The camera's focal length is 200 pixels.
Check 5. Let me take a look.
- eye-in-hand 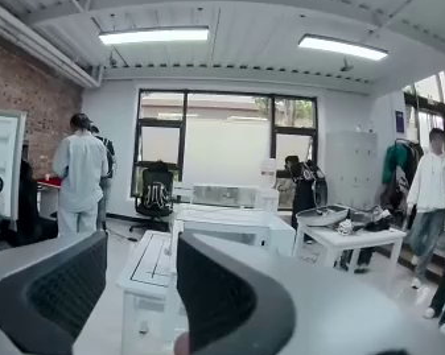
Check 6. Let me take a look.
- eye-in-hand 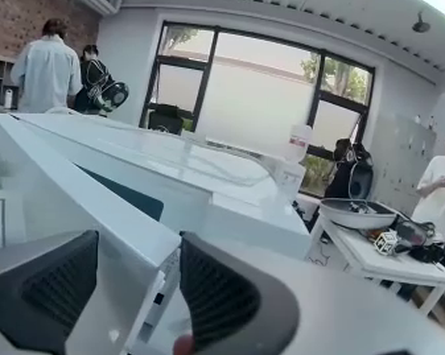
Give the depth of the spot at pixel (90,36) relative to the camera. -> 2.28m.
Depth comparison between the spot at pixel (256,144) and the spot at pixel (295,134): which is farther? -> The spot at pixel (256,144).
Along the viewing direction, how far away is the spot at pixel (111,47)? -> 2.58m.
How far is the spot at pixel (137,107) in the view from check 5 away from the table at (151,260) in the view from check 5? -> 3.32m.
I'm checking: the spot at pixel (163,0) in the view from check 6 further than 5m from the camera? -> No.
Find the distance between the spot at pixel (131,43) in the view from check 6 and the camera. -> 2.59m.
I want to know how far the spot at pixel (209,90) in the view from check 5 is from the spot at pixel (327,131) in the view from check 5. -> 2.39m.
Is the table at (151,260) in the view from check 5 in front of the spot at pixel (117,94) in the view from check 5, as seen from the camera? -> Yes.
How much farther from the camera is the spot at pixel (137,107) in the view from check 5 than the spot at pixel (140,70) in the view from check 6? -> 0.67m.
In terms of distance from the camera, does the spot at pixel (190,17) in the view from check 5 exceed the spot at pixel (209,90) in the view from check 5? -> No.
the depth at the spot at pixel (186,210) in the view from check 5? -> 0.90m.
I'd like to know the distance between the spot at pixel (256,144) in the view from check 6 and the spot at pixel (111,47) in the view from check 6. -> 3.00m.
